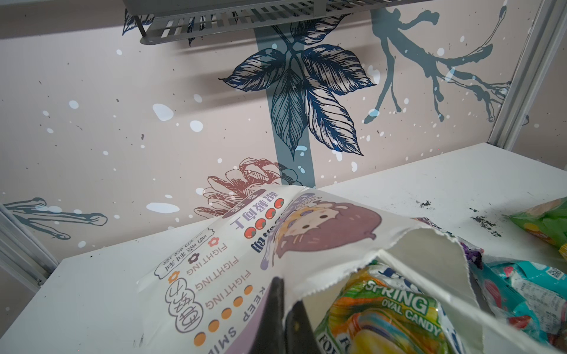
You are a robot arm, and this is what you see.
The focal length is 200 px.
[request] Camera distance of the point at <397, 71> in centimetres? No need to be exact.
[reply] Approx. 45 centimetres.
[request] does the camera sit more than 20 centimetres from the point at <471, 199>
Yes or no?
[reply] Yes.
[request] Give me the range from the camera to the point at <104, 22>. Report lengths in centimetres. No need to be exact.
[reply] Approx. 30 centimetres.
[request] If you stretched a string from the point at <441, 198> straight to the point at <210, 167>, how long would it be in centimetres? No need to be exact.
[reply] Approx. 50 centimetres.
